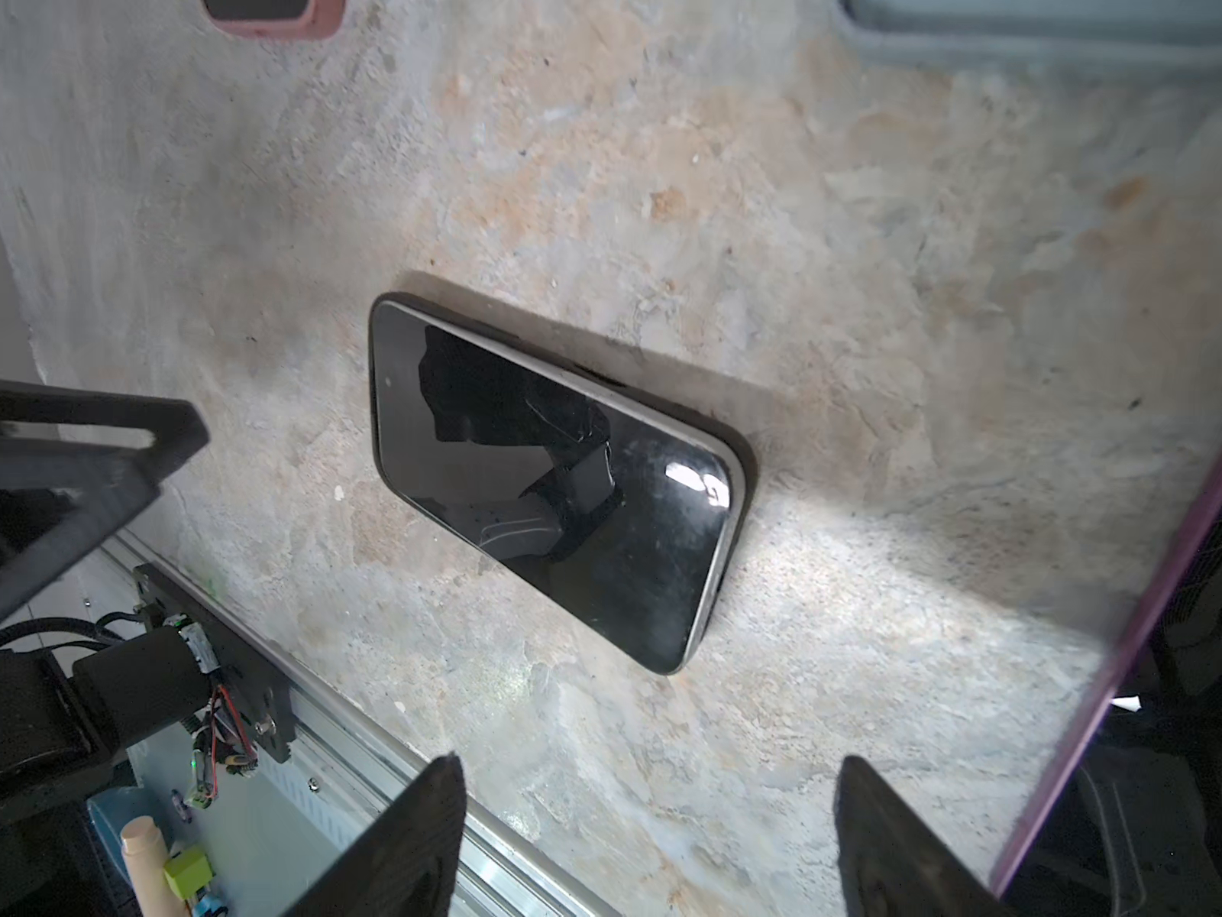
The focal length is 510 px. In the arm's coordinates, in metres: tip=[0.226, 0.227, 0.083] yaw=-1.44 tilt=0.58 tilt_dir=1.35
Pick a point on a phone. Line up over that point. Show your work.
Phone: pixel (564, 469)
Going straight down, the gripper lands at: (753, 616)
Offset right in the image: about -0.062 m
Offset up in the image: about 0.036 m
Image right, in the arm's axes = (cos(yaw), sin(yaw)) = (cos(-1.44), sin(-1.44)) = (0.130, -0.991)
Image up, in the arm's axes = (-sin(yaw), cos(yaw)) = (0.991, 0.130)
Move = offset right * image right + offset up * image up = -0.062 * (0.130, -0.991) + 0.036 * (0.991, 0.130) = (0.028, 0.066) m
Goal = tip + move = (0.226, 0.227) + (0.028, 0.066) = (0.254, 0.293) m
Distance to move = sqrt(0.028^2 + 0.066^2) = 0.072 m
Lined up already (within 0.02 m)? 0.072 >= 0.02, so no
